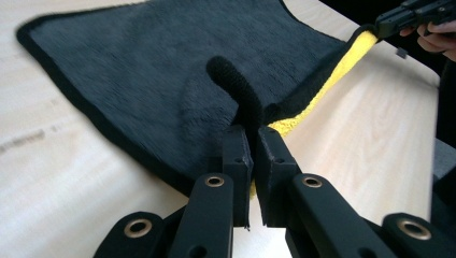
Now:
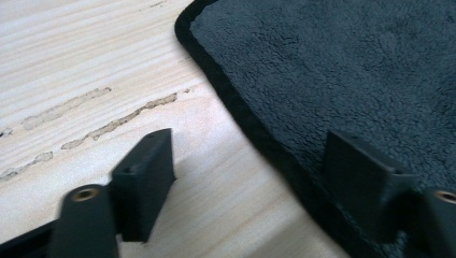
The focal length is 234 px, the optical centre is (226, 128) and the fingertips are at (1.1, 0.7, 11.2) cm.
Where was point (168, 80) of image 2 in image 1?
[34, 120]
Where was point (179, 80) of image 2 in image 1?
[45, 118]
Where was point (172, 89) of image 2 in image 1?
[39, 128]
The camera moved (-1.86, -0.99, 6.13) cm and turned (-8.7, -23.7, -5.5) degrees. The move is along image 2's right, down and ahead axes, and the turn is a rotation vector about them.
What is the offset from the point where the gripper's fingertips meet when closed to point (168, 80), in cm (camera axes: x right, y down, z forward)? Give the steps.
Same point in image 1: (34, 120)
Lens distortion: small
Corrected for the turn = (34, 120) rotated by (8.7, 23.7, 5.5) degrees = (161, 78)
Shift in x = 161 − 168 = -7 px, too small to triangulate
Depth by eye ≈ 13.2 cm
Right of the camera = (x − centre x) × depth / focal length = (168 − 226) × 13.2 / 234 = -3.3 cm
Down from the camera = (y − centre y) × depth / focal length = (80 − 128) × 13.2 / 234 = -2.7 cm
Offset = (right, down, depth) − fingertips = (-3.3, -2.7, 13.2) − (1.1, 0.7, 11.2) = (-4.4, -3.4, 2.0) cm
Would the fingertips close on that exact spot? no
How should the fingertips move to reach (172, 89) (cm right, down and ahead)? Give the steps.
Same point in image 1: (39, 128)
Lens distortion: small
Corrected for the turn = (39, 128) rotated by (8.7, 23.7, 5.5) degrees = (164, 85)
Shift in x = 164 − 172 = -8 px, too small to triangulate
Depth by eye ≈ 12.9 cm
Right of the camera = (x − centre x) × depth / focal length = (172 − 226) × 12.9 / 234 = -3.0 cm
Down from the camera = (y − centre y) × depth / focal length = (89 − 128) × 12.9 / 234 = -2.1 cm
Offset = (right, down, depth) − fingertips = (-3.0, -2.1, 12.9) − (1.1, 0.7, 11.2) = (-4.1, -2.8, 1.7) cm
Would the fingertips close on that exact spot? no
